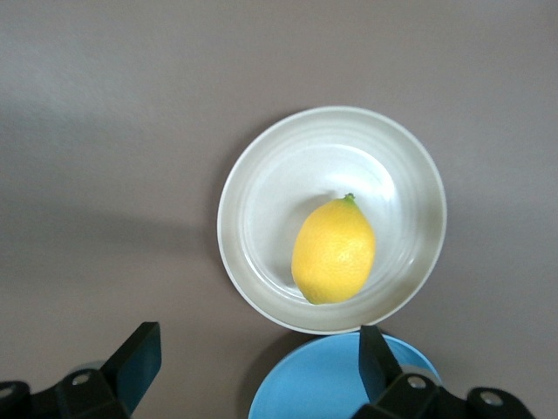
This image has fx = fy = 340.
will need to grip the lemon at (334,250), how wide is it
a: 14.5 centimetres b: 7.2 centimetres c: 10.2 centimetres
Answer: b
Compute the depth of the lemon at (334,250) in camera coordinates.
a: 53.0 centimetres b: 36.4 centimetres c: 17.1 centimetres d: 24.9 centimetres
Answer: d
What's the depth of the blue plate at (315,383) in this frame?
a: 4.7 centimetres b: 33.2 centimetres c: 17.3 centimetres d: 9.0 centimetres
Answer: b
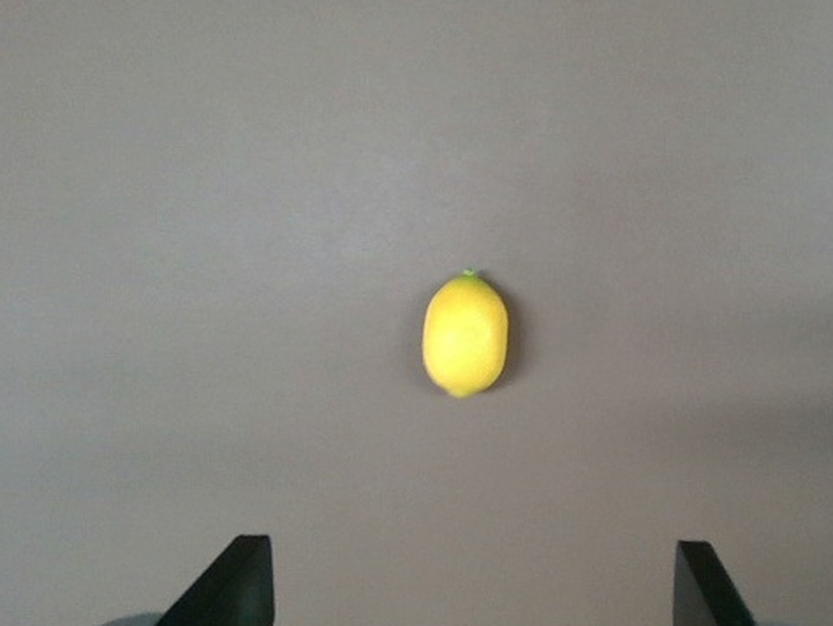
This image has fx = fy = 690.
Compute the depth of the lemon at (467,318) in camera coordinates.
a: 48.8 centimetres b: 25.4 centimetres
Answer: a
